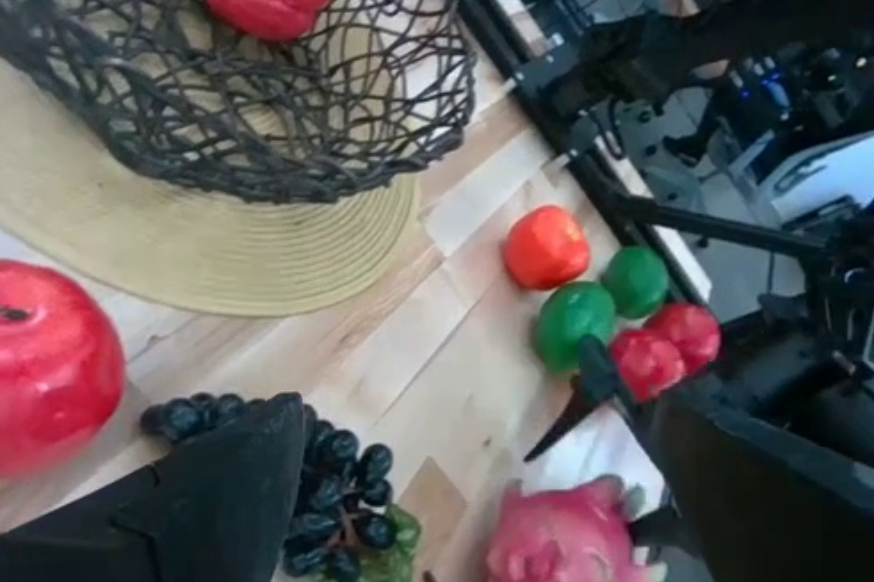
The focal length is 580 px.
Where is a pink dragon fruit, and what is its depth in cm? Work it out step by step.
Position in the image: (566, 581)
Edge pixels: (486, 561), (631, 551)
Size in the image = √((631 − 486)² + (561 − 551)²) = 145 px
Actual size ≈ 9.0 cm
Distance = focal length × actual size / size in the image = 580 × 9.0 / 145 = 36.0 cm
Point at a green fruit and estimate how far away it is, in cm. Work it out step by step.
Position in the image: (577, 310)
Edge pixels: (538, 354), (607, 293)
Size in the image = √((607 − 538)² + (354 − 293)²) = 92 px
Actual size ≈ 8.1 cm
Distance = focal length × actual size / size in the image = 580 × 8.1 / 92 = 51.1 cm
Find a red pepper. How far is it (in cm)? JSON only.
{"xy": [273, 20], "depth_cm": 38.6}
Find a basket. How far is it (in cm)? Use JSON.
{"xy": [376, 70], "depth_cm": 45.5}
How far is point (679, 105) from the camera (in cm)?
343.5
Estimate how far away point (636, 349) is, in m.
0.526
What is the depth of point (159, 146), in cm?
27.0
